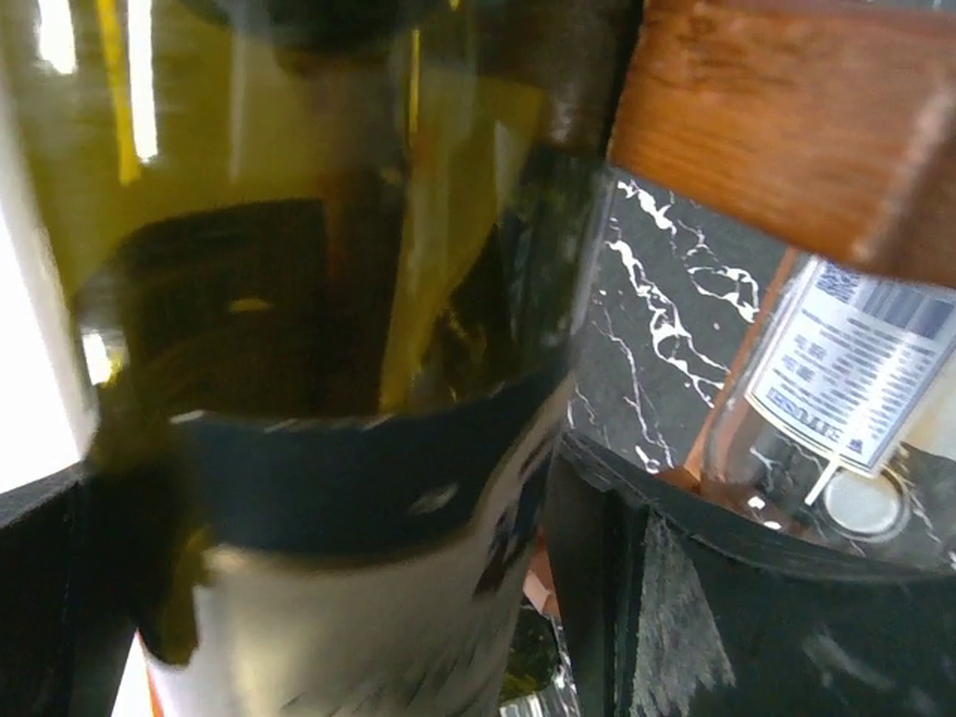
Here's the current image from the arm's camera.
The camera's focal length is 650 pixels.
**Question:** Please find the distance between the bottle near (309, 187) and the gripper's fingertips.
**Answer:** Something like 3.9in.

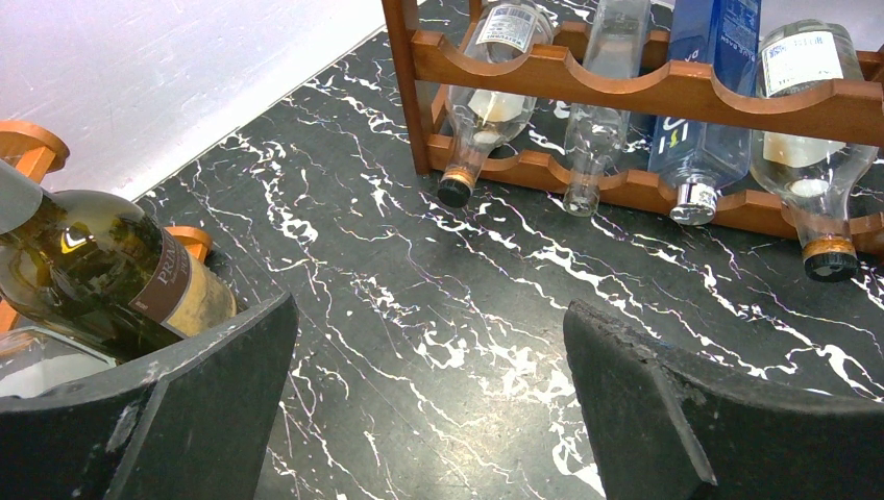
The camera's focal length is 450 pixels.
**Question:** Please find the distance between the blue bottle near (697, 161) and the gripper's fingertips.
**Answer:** Something like 13.0in.

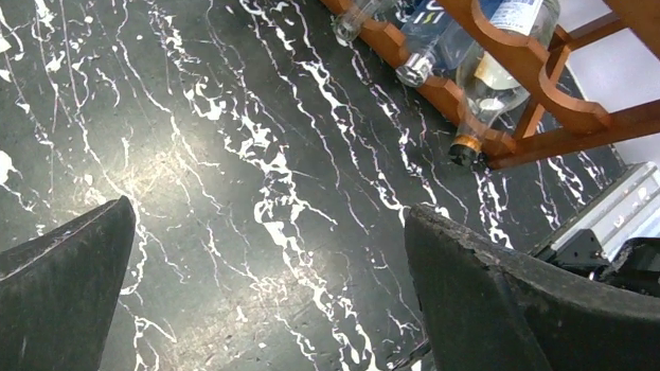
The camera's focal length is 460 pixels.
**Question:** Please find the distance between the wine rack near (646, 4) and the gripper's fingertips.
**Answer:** Something like 14.2in.

